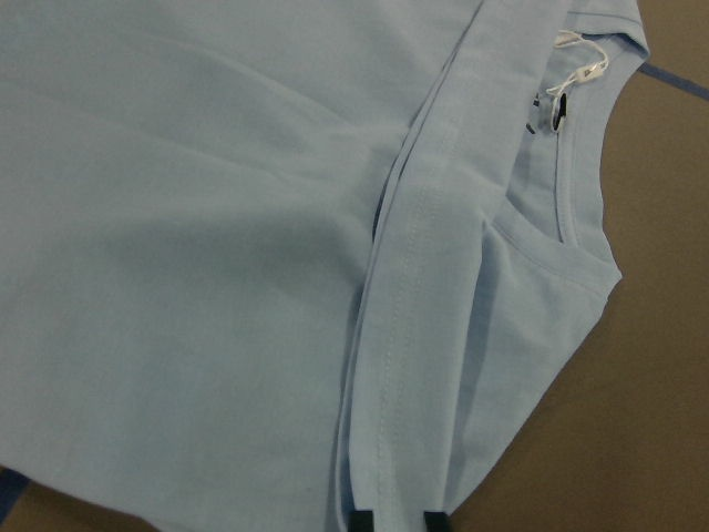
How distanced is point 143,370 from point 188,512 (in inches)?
2.06

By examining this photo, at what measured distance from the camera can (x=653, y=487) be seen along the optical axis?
20.2 centimetres

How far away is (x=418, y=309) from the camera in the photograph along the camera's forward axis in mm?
205

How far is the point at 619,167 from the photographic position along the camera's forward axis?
26.9 cm

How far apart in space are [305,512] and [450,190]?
0.147 metres

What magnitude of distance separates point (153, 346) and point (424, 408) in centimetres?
10.4

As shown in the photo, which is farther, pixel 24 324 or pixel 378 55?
pixel 378 55

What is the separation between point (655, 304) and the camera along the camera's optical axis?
0.238m

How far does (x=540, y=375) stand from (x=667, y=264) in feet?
0.311

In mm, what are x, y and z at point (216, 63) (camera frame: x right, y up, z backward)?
(-69, 100, -254)

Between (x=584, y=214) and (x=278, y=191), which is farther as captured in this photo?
(x=584, y=214)

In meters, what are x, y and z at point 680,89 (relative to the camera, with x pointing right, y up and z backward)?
(0.193, 0.104, -0.304)

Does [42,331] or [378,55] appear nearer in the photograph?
[42,331]

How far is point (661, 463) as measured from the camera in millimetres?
206

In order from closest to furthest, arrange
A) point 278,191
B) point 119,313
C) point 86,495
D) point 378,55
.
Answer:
point 86,495
point 119,313
point 278,191
point 378,55

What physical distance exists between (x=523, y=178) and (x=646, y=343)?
9.4cm

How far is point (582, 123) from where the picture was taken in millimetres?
278

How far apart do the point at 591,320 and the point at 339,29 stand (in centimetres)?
19.7

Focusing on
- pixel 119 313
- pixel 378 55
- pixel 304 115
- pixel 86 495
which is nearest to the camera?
pixel 86 495

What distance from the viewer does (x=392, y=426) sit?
0.185 metres

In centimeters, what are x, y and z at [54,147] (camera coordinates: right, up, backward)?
(-13.0, 5.0, -22.1)

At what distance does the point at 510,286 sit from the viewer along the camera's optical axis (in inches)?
8.98

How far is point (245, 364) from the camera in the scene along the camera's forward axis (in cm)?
19.6
